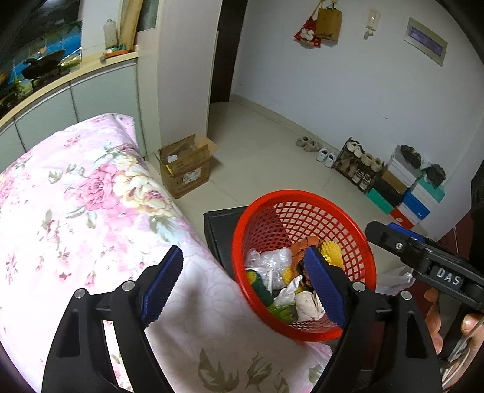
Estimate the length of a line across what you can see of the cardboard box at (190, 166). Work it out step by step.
Actual span ≈ 29.4 cm
Edges: (179, 140), (199, 185)
Span in pixels = sqrt((199 - 179)^2 + (185 - 140)^2) = 49 px
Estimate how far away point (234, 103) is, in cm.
210.7
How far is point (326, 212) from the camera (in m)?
0.274
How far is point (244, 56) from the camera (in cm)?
169.0
